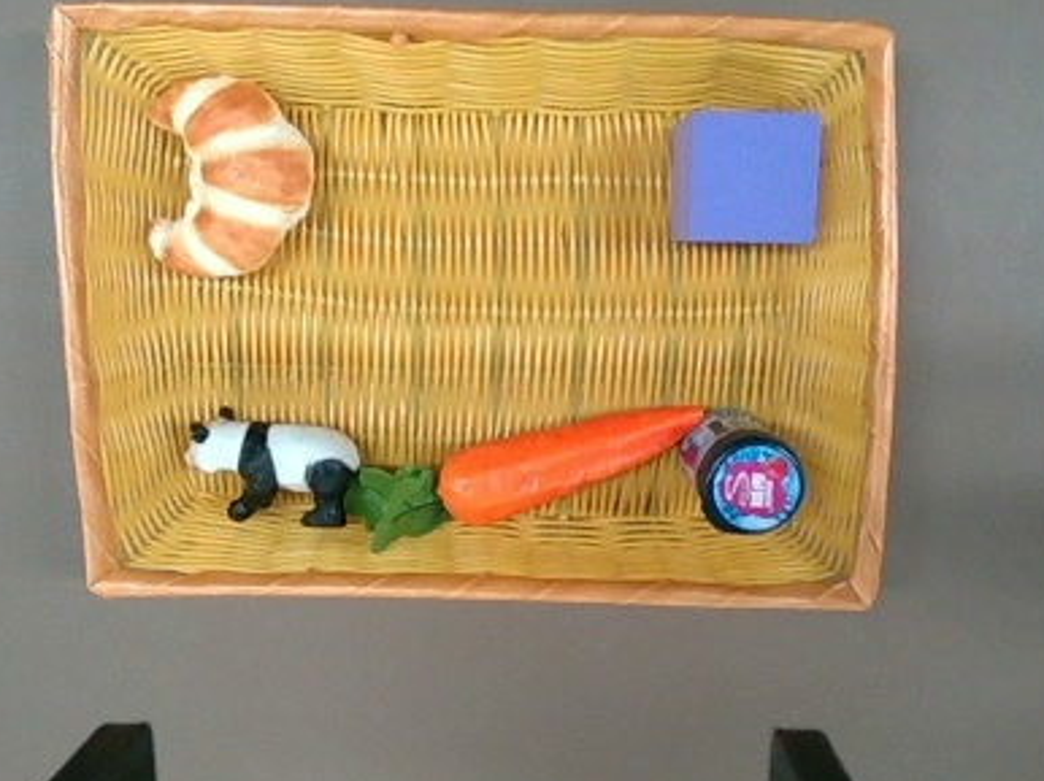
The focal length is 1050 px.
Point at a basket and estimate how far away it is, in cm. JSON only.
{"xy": [480, 282], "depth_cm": 55.9}
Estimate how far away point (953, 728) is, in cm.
60.0
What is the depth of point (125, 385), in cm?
53.2
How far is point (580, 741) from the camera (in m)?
0.60
